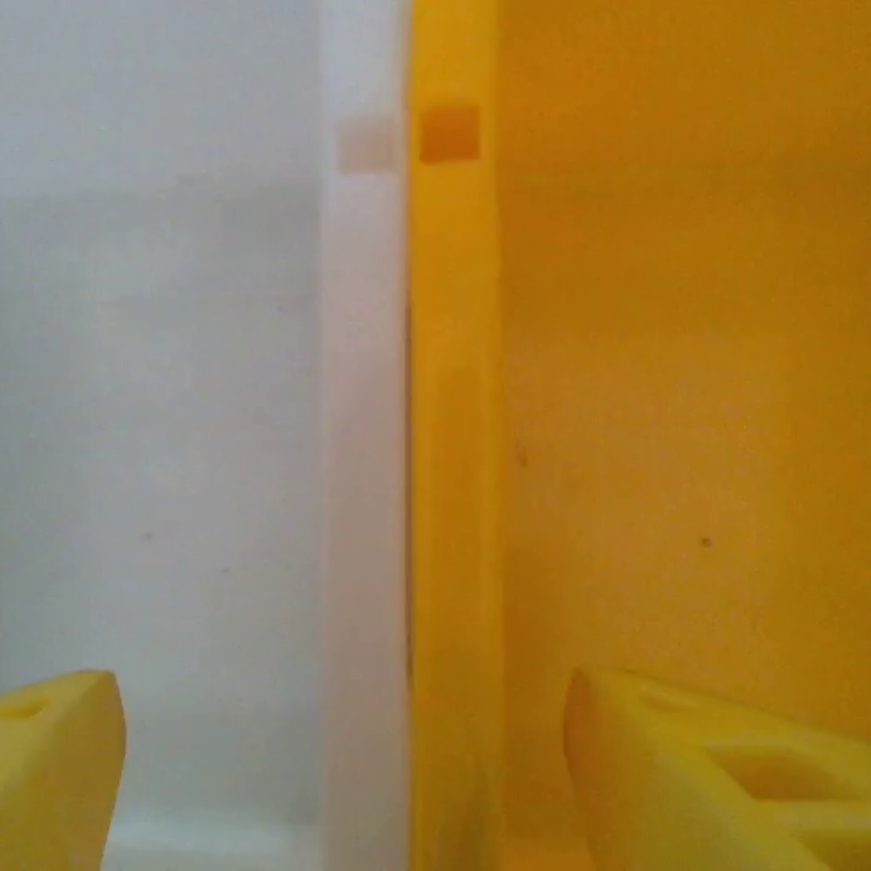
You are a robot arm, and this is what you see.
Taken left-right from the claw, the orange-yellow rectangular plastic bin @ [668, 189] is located 67 millimeters to the right.
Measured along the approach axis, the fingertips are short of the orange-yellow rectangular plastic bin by 85 millimeters.
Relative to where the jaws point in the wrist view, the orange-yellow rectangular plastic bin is 54 millimeters up.
